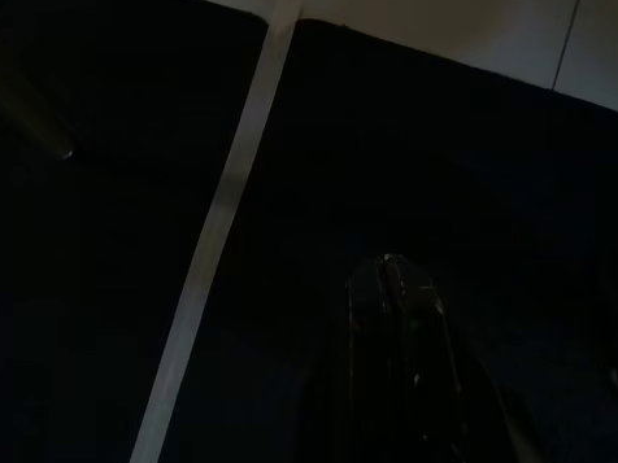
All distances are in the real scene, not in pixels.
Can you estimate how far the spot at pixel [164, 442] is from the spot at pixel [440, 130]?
51.5 cm

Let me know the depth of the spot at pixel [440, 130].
64.8 cm

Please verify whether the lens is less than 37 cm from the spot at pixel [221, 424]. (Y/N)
N

